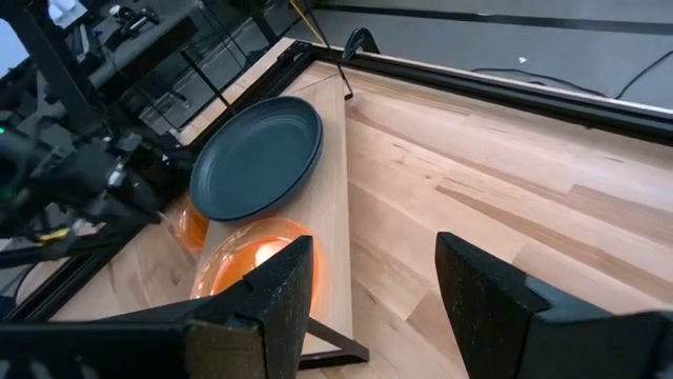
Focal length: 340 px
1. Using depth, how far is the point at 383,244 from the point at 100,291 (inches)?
19.0 in
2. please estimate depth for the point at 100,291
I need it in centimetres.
55.2 cm
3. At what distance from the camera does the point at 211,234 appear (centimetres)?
44.2 cm
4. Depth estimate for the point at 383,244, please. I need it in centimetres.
38.2 cm
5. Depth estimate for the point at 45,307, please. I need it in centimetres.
56.2 cm
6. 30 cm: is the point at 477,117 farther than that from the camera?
yes
